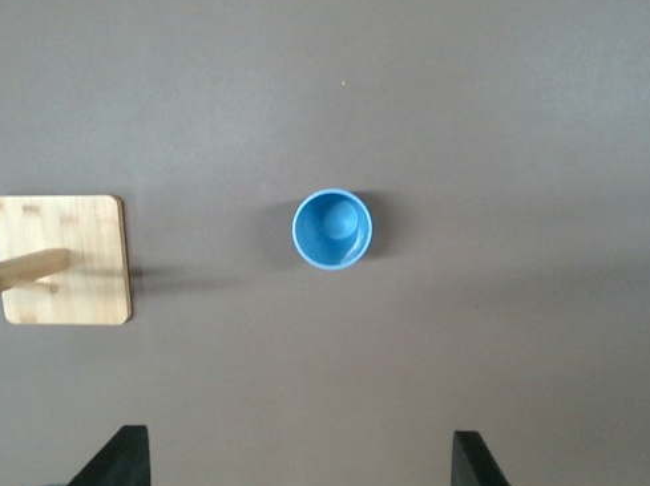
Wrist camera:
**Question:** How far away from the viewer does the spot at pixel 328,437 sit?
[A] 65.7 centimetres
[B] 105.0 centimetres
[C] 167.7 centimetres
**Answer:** A

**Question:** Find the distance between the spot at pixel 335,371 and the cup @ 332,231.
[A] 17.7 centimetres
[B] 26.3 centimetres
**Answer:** A

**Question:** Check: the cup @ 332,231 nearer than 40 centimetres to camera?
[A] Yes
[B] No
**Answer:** B

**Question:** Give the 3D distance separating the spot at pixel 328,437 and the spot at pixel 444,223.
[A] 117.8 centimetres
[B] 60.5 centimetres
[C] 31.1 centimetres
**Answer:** C

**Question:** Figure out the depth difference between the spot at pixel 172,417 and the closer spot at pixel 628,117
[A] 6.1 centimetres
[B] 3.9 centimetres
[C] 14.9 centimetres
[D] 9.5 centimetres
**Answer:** D

